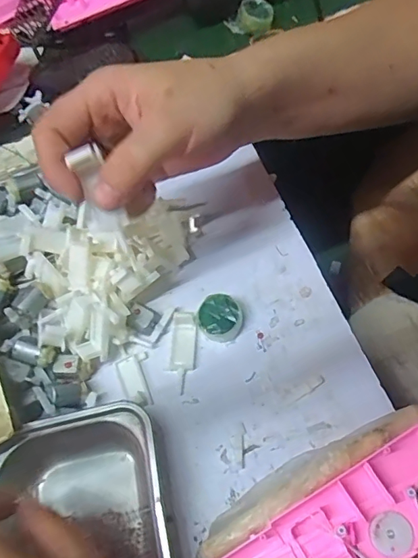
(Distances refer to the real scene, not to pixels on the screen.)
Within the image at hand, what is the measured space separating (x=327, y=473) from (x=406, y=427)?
0.053 m

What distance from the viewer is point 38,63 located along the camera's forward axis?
499mm

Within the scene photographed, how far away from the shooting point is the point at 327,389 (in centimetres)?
33.0

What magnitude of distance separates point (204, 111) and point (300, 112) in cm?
8.2

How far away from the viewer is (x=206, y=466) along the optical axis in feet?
1.050

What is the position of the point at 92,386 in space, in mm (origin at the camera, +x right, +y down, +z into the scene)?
(-87, 81, 358)

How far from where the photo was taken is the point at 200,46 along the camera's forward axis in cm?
51.3

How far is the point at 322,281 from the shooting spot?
0.368m

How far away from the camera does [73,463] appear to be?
33.1 centimetres

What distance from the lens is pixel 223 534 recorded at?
0.266 meters

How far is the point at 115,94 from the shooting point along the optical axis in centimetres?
26.5

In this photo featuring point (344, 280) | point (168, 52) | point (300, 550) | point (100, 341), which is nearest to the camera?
point (300, 550)

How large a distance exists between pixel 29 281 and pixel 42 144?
154 mm

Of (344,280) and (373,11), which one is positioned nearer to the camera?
(373,11)

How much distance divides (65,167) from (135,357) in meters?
0.156

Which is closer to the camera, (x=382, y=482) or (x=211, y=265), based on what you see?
(x=382, y=482)

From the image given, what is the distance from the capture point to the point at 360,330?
0.429 meters

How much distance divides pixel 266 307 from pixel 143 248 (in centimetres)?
10.2

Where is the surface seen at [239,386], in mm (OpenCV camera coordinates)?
(22, 77, 342)

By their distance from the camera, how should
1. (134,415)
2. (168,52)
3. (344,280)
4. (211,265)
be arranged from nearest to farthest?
(134,415) → (211,265) → (168,52) → (344,280)

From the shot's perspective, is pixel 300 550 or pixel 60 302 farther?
pixel 60 302

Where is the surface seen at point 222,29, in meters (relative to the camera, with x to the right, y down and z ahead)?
(0.014, -0.252, 0.513)

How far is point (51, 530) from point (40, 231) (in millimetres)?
220
